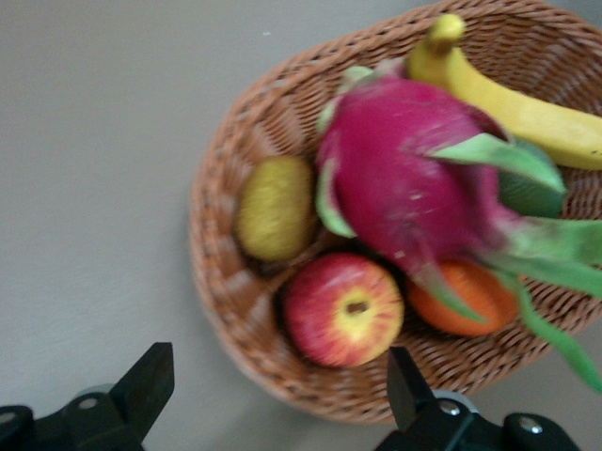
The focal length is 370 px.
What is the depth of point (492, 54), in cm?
28.2
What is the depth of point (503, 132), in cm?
21.6
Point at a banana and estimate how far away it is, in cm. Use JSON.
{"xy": [567, 132], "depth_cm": 26.2}
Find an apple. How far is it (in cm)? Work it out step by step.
Location: (341, 303)
Edge pixels: (288, 331), (397, 287)
Span in the image = √((397 - 288)² + (331 - 287)²) = 118 px
Physical span ≈ 7.1 cm
Distance from the camera = focal length · physical span / span in the image = 370 · 7.1 / 118 = 22.3 cm
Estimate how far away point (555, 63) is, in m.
0.28
